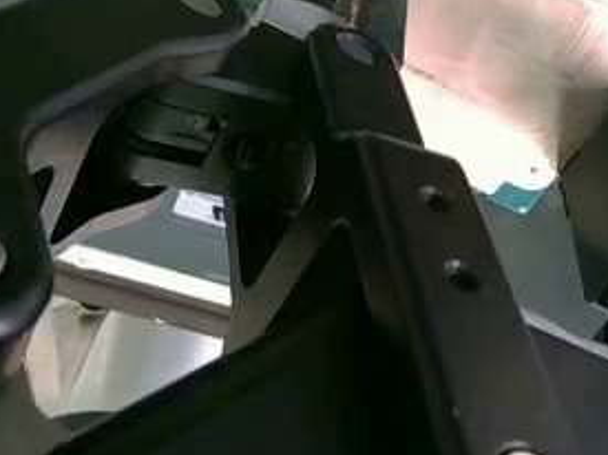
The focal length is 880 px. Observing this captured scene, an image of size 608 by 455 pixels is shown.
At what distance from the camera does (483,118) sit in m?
0.144

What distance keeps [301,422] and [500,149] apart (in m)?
0.090

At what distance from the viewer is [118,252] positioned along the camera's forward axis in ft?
0.748

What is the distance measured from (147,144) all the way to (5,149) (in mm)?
30

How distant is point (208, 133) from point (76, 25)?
22 mm

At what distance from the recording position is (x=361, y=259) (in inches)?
3.25

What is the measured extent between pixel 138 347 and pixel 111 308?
193 mm

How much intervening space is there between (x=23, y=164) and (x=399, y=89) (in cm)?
4.5

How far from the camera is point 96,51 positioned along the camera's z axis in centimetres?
9.0

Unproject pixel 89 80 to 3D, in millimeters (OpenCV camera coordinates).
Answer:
(-20, -14, 87)

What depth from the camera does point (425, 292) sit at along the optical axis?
7.5 cm

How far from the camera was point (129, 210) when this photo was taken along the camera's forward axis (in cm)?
11.3

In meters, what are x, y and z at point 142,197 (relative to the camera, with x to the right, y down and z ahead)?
(-0.019, -0.004, 0.111)

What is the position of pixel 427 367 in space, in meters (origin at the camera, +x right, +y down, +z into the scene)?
(0.010, 0.011, 0.069)

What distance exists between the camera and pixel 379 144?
0.090m

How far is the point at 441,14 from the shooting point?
0.137 metres

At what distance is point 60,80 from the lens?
8.6 cm
